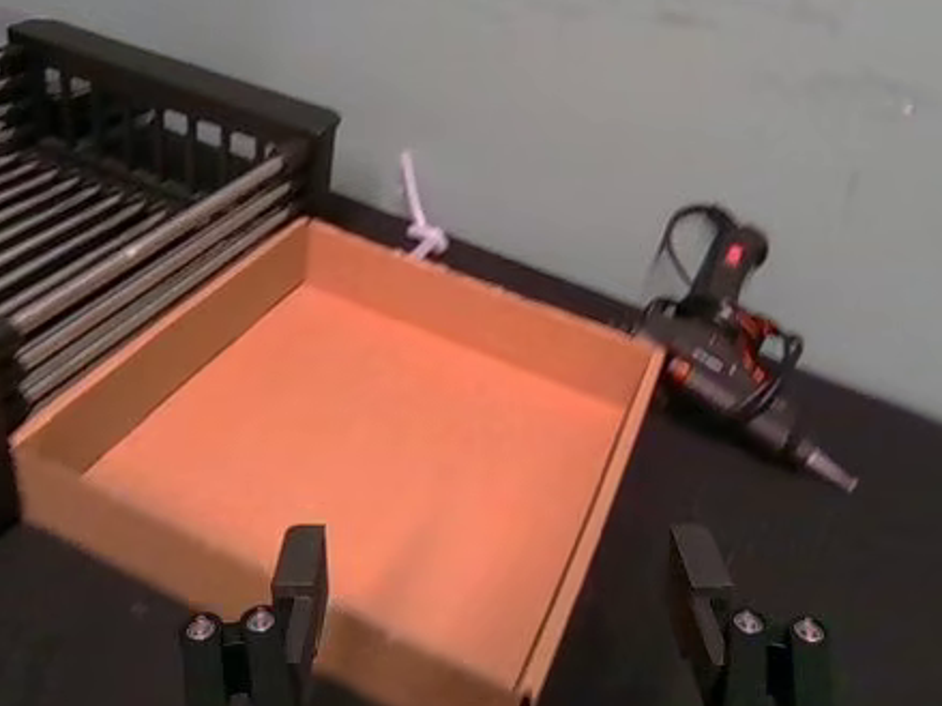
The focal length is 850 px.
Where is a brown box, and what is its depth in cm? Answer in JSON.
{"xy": [365, 391], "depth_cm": 40.4}
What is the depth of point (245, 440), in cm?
36.3
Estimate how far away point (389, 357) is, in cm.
42.9
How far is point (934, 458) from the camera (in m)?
0.43
